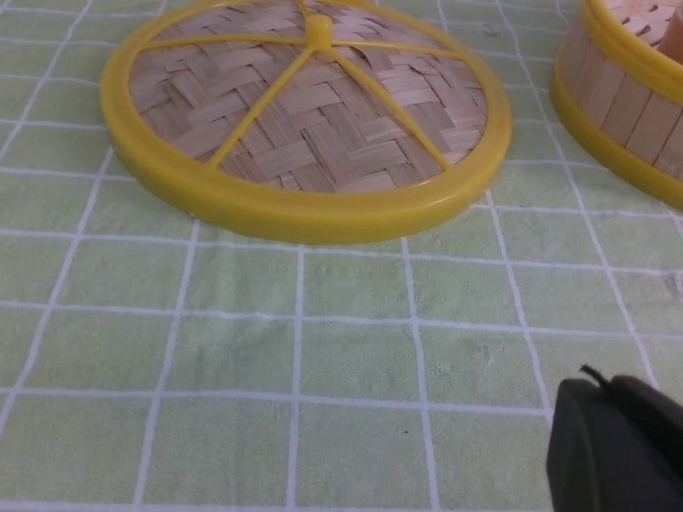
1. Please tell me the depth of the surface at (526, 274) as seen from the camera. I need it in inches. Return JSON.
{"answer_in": 11.7}
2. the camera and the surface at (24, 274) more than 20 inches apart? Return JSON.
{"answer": false}
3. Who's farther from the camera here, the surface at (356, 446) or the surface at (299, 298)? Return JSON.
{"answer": "surface at (299, 298)"}
